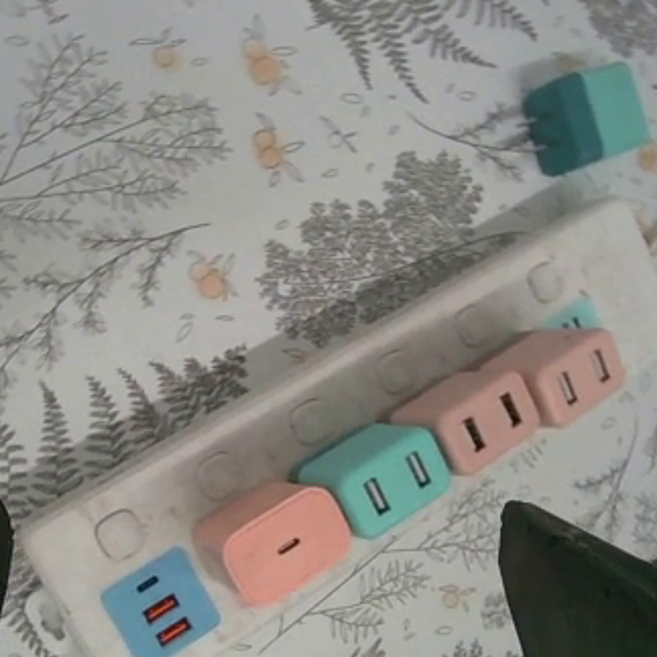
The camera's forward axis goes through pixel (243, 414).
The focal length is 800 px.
Input: What are the camera-frame x, y, z coordinates of the pink charger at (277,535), in metres? The axes are x right, y down, z forward.
Output: (0.011, 0.039, 0.258)
